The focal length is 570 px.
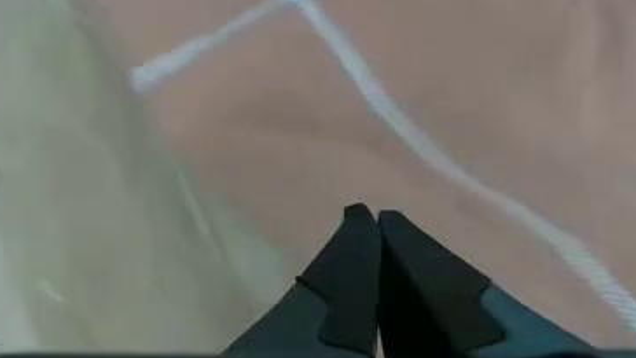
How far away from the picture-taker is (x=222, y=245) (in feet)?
0.62

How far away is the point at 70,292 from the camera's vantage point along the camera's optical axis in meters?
0.19

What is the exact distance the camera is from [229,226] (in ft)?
0.62

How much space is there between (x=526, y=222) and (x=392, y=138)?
5.1cm

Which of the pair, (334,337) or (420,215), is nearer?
(334,337)

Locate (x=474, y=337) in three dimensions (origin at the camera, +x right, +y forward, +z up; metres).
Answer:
(0.017, 0.061, -0.017)

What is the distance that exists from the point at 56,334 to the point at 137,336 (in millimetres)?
27

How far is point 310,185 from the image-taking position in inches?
7.43

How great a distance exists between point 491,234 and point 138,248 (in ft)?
0.38

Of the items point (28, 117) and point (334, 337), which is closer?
point (334, 337)

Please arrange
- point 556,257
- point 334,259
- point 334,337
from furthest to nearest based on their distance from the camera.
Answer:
point 556,257 → point 334,259 → point 334,337

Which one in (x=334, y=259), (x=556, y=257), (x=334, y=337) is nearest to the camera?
(x=334, y=337)

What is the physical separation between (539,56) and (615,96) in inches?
1.12

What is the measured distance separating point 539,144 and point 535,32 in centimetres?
4.0

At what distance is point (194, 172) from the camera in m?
0.19

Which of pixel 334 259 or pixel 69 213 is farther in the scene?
pixel 69 213

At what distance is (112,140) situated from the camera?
19.7 cm

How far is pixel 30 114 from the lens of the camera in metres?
0.20

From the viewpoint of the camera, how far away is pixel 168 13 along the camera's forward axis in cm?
20.3

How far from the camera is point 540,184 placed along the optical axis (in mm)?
182

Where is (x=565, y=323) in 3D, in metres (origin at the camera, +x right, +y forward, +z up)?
(0.077, 0.175, -0.045)

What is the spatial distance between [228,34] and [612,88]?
13.3cm

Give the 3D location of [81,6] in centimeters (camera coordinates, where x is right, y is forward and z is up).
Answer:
(-8.6, 20.6, 6.4)
